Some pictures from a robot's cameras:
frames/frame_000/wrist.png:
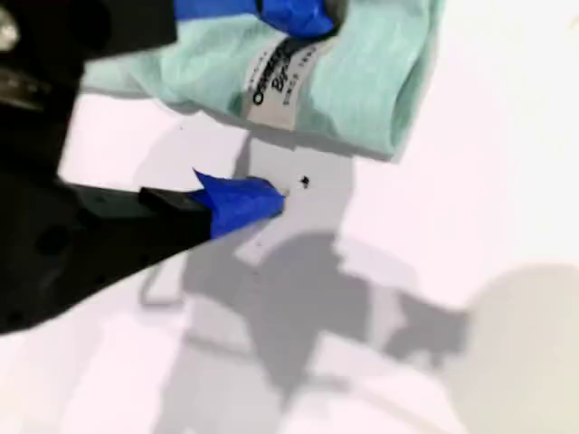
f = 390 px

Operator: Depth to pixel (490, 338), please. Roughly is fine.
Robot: 8 cm
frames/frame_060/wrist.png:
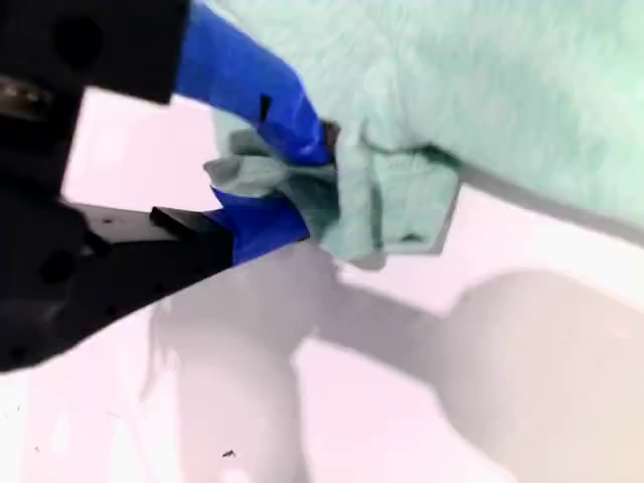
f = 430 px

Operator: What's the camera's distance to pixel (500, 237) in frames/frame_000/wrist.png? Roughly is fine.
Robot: 8 cm
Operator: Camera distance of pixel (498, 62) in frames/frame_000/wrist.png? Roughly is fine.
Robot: 8 cm
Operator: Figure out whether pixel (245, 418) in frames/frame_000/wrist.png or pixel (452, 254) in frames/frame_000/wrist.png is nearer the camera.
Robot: pixel (452, 254) in frames/frame_000/wrist.png
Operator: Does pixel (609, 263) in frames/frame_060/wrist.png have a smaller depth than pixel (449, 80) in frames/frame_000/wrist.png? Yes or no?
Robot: yes
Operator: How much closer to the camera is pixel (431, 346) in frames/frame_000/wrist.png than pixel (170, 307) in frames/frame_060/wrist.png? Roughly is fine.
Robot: 3 cm
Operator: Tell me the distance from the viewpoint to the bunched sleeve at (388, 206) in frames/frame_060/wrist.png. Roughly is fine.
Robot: 9 cm
